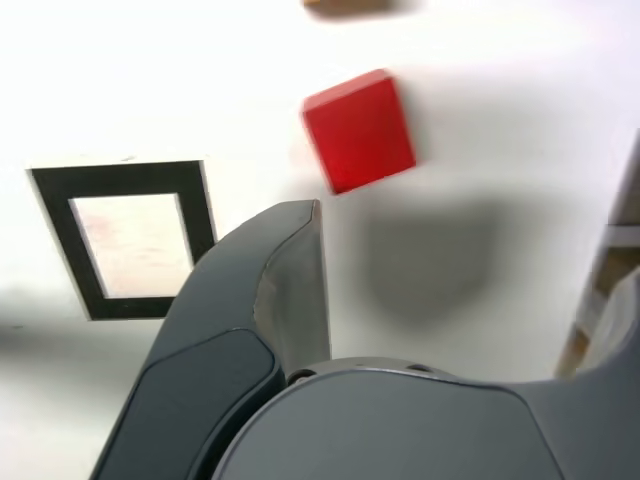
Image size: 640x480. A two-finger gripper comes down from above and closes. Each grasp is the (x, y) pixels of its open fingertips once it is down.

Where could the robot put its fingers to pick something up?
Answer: [[296, 148], [418, 102]]

